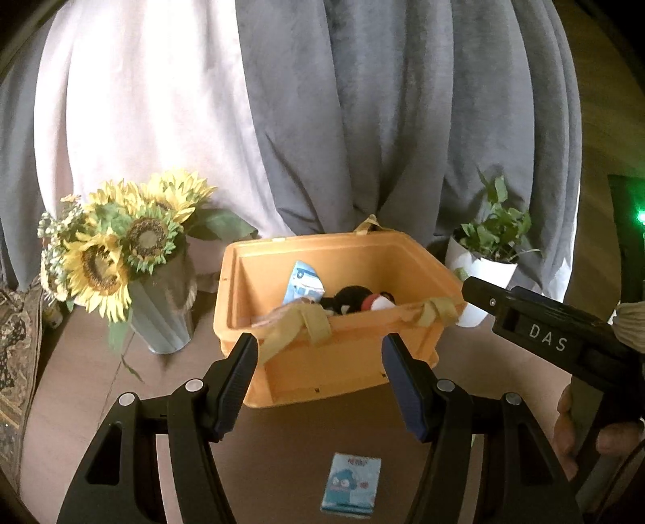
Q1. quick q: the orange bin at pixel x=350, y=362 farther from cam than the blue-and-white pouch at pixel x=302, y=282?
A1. No.

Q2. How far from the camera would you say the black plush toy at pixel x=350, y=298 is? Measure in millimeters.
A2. 359 millimeters.

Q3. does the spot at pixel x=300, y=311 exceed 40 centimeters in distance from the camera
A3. No.

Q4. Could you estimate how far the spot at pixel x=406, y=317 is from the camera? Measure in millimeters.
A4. 241 millimeters.

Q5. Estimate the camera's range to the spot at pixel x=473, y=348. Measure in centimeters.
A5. 36.4 centimeters.

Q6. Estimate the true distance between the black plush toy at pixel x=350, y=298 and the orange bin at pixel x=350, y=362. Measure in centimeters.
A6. 10.6 centimeters.

